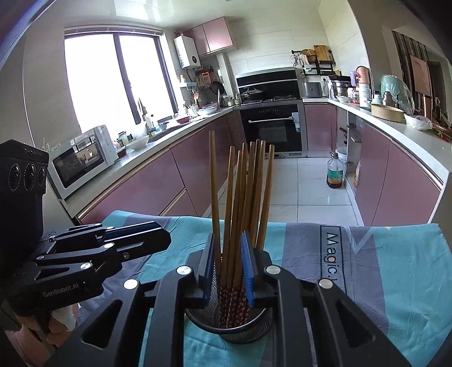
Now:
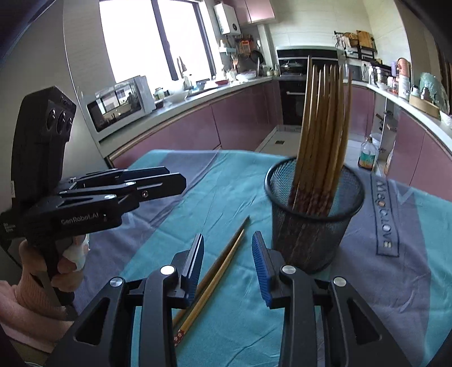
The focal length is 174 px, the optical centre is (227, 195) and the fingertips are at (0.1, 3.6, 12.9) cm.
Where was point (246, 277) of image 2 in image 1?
[193, 346]
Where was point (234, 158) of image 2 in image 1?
[183, 226]
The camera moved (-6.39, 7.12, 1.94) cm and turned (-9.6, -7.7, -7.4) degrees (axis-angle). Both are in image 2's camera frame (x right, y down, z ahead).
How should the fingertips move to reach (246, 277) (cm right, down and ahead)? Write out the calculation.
Same point in image 1: (193, 346)
Lens distortion: too large to triangulate
Estimated depth ≈ 17.7 cm
Right of the camera ≈ 2.1 cm
Down from the camera ≈ 9.1 cm
Offset = (right, down, depth) - fingertips = (2.1, 9.1, 17.7) - (0.1, 3.6, 12.9) = (2.0, 5.5, 4.8) cm
Between the fingers? no
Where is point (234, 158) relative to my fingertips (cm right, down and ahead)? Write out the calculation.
Same point in image 1: (183, 226)
Lens distortion: small
Corrected for the turn = (183, 226) rotated by (9.6, 7.7, 7.4) degrees = (206, 192)
Shift in y = 192 - 158 = 34 px
Pixels from centre = 192 - 195 = -3 px
Depth = (focal length × move down - pixels from centre × move ahead) / shift = (174 × 7.12 - (-3) × 1.94) / 34 = (1238.88 - (-5.82)) / 34 = 1244.7 / 34 = 36.6 cm
Right of the camera ≈ 1.6 cm
Down from the camera ≈ -8.0 cm
Offset = (right, down, depth) - fingertips = (1.6, -8.0, 36.6) - (0.1, 3.6, 12.9) = (1.5, -11.6, 23.7) cm
Between the fingers? no
